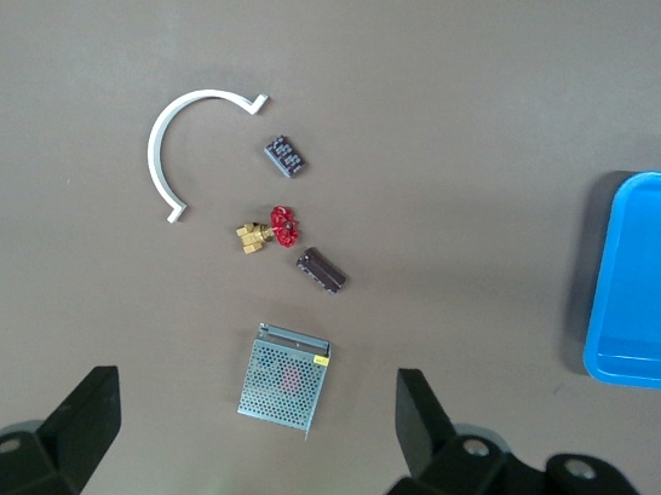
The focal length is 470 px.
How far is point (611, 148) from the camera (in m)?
0.558
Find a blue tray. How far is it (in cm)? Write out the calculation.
Position in the image: (628, 333)
Edge pixels: (627, 179), (627, 384)
Apparent size = 384 - 179 = 205 px
Actual size: about 25.4 cm
Depth = focal length * actual size / apparent size = 470 * 25.4 / 205 = 58.2 cm
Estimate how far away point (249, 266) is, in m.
0.625
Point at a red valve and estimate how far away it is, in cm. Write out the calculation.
Position in the image: (281, 217)
Edge pixels: (276, 207), (292, 245)
Apparent size = sqrt((292 - 276)^2 + (245 - 207)^2) = 41 px
Actual size: about 5.0 cm
Depth = focal length * actual size / apparent size = 470 * 5.0 / 41 = 57.3 cm
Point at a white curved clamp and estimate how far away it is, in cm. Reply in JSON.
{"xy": [157, 132], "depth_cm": 58.4}
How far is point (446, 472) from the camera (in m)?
0.096
